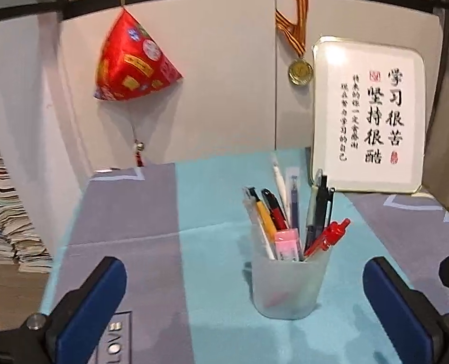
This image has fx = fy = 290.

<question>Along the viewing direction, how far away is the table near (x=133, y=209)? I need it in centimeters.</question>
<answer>Along the camera's viewing axis, the table near (x=133, y=209) is 42.9 centimeters out.</answer>
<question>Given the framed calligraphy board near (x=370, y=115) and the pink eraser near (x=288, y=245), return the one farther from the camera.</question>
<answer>For the framed calligraphy board near (x=370, y=115) versus the pink eraser near (x=288, y=245), the deeper object is the framed calligraphy board.</answer>
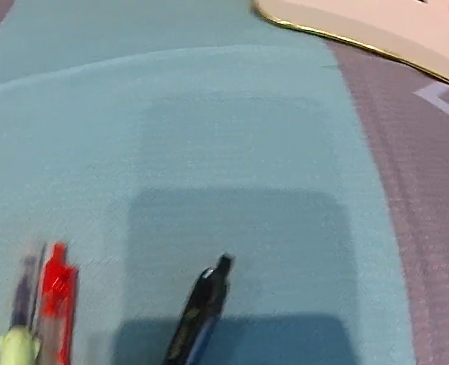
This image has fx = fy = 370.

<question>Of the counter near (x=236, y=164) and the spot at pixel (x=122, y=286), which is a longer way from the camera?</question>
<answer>Given the counter near (x=236, y=164) and the spot at pixel (x=122, y=286), the farther one from the lens is the counter near (x=236, y=164).</answer>
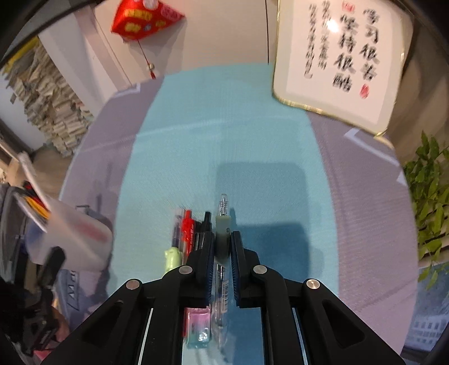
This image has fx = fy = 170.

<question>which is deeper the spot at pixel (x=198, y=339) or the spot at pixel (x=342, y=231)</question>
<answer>Of the spot at pixel (x=198, y=339) and the spot at pixel (x=342, y=231), the one sitting further away is the spot at pixel (x=342, y=231).</answer>
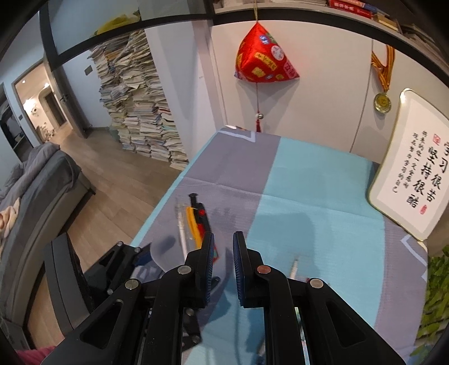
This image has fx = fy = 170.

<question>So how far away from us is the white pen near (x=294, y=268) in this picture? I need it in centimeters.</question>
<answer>In camera coordinates, the white pen near (x=294, y=268) has a depth of 21.1 centimeters.</answer>
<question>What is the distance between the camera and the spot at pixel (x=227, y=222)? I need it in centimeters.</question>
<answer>In camera coordinates, the spot at pixel (x=227, y=222) has a depth of 27.9 centimeters.</answer>
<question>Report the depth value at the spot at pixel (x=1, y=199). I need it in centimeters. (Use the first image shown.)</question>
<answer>The estimated depth of the spot at pixel (x=1, y=199) from the camera is 81.2 centimeters.</answer>
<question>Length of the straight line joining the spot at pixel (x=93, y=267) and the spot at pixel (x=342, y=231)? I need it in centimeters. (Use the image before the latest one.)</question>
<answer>The real-world distance between the spot at pixel (x=93, y=267) and the spot at pixel (x=342, y=231) is approximately 27.2 centimeters.</answer>
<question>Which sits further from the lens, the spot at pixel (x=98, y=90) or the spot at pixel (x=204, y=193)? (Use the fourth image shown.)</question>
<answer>As for the spot at pixel (x=204, y=193) and the spot at pixel (x=98, y=90), the farther away is the spot at pixel (x=98, y=90).</answer>
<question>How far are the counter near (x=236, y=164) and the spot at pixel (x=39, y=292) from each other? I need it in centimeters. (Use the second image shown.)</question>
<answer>The distance separating the counter near (x=236, y=164) and the spot at pixel (x=39, y=292) is roughly 10.3 centimeters.</answer>
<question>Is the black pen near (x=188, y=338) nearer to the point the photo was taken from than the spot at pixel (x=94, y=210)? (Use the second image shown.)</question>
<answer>Yes.</answer>
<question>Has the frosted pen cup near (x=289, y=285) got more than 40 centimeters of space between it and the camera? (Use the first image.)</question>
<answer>No.</answer>
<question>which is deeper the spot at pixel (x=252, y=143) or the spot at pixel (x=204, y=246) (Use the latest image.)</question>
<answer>Between the spot at pixel (x=204, y=246) and the spot at pixel (x=252, y=143), the one that lies farther from the camera is the spot at pixel (x=252, y=143).</answer>
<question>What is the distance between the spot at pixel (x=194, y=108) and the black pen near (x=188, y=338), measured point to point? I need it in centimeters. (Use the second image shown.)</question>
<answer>Straight-line distance, the spot at pixel (x=194, y=108) to the black pen near (x=188, y=338): 11.6 centimeters.</answer>
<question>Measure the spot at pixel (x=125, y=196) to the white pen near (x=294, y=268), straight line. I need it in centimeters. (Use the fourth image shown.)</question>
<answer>The vector from the spot at pixel (x=125, y=196) to the white pen near (x=294, y=268) has a length of 118.8 centimeters.</answer>
